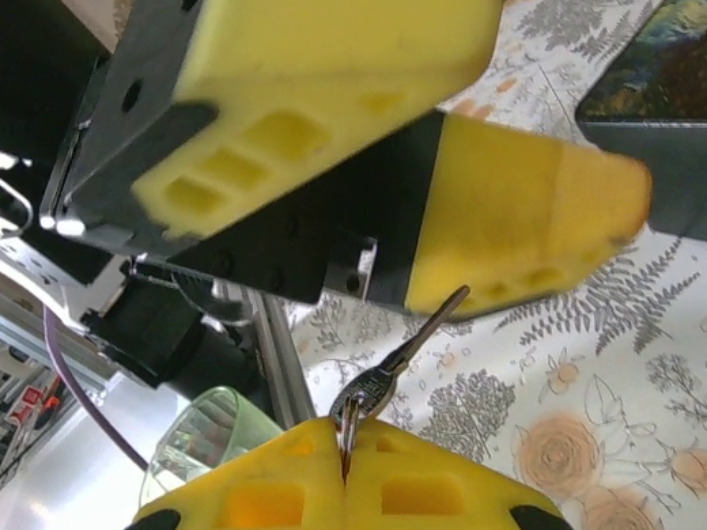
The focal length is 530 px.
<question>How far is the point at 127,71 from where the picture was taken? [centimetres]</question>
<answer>8.1 cm</answer>
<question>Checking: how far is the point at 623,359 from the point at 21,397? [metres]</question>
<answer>1.119 m</answer>
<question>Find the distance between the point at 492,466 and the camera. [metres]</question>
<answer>0.270 m</answer>
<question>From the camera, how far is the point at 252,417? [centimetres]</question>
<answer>29.3 cm</answer>
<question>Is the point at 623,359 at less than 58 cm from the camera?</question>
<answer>yes</answer>
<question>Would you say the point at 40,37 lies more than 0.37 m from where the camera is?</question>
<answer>no</answer>
